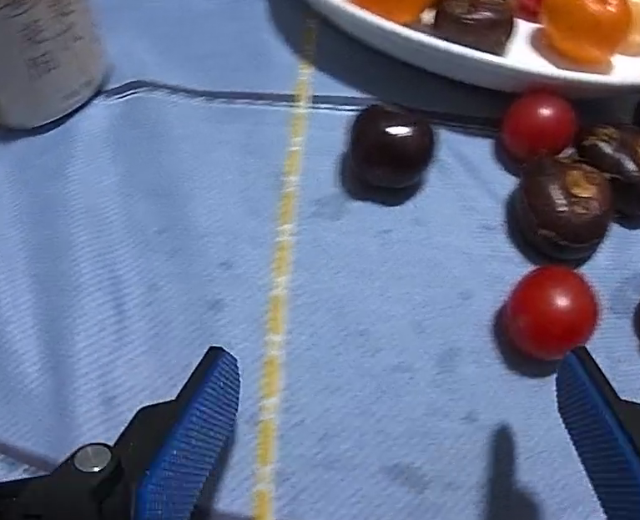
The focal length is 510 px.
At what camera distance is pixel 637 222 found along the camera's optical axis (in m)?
0.181

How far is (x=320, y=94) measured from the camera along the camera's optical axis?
21.5 cm

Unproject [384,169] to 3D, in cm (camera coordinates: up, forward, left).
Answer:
(3.1, 17.3, -2.2)

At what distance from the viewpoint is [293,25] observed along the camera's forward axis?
242mm

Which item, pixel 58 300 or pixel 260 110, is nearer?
pixel 58 300

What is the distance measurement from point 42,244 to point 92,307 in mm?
37

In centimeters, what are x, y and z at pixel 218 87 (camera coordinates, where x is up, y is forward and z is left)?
(7.6, 21.9, 4.7)

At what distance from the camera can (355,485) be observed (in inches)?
5.31

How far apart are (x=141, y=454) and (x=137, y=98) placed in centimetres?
17.8

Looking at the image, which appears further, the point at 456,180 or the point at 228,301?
the point at 456,180

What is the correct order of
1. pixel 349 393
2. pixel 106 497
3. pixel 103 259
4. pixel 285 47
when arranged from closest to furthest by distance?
1. pixel 106 497
2. pixel 349 393
3. pixel 103 259
4. pixel 285 47

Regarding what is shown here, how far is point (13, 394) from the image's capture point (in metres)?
0.145

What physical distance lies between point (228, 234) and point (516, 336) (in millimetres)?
102

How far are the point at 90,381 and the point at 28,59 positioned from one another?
0.428 ft

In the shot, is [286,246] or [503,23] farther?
[503,23]

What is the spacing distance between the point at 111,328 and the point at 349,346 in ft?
0.256

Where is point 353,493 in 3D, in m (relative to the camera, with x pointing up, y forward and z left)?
(-0.066, 0.134, -0.008)

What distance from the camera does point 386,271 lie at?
171mm

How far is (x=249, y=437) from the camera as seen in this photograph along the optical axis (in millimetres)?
143

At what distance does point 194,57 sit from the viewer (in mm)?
230

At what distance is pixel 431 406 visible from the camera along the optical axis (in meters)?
0.147

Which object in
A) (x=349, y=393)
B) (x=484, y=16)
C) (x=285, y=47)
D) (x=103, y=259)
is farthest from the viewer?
(x=285, y=47)

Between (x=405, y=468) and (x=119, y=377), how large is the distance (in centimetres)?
9.1
